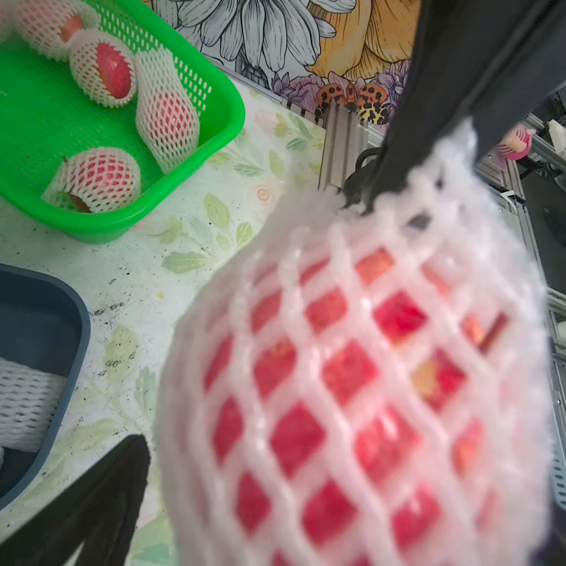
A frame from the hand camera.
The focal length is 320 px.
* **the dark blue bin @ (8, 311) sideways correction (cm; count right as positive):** -27.0
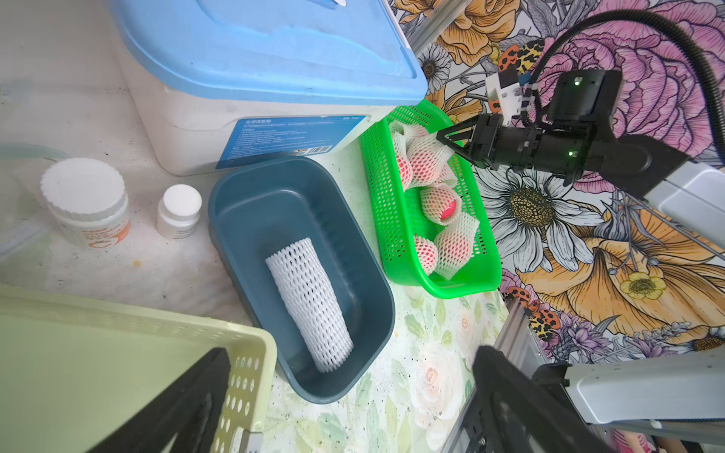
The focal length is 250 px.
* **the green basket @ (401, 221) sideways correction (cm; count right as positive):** 6.8
